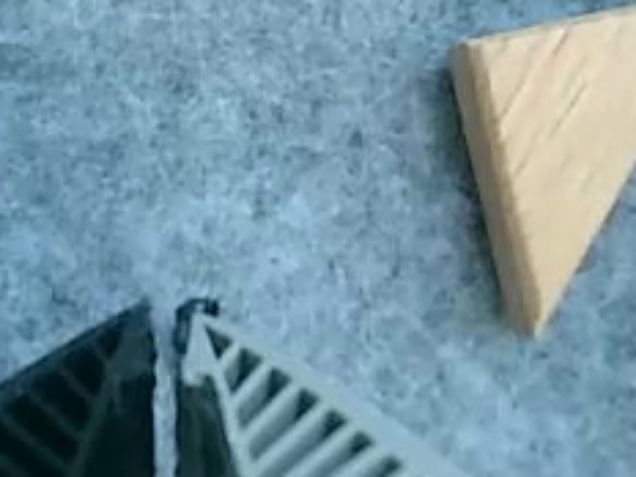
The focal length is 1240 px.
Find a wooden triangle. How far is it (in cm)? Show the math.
Pixel: (566, 100)
Edges: (453, 61), (634, 164)
Apparent span = sqrt((634 - 453)^2 + (164 - 61)^2) = 208 px
True span ≈ 2.4 cm
Distance from the camera = focal length * true span / apparent span = 1240 * 2.4 / 208 = 14.3 cm
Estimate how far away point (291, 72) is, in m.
0.14
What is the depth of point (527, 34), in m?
0.14
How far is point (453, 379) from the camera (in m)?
0.14
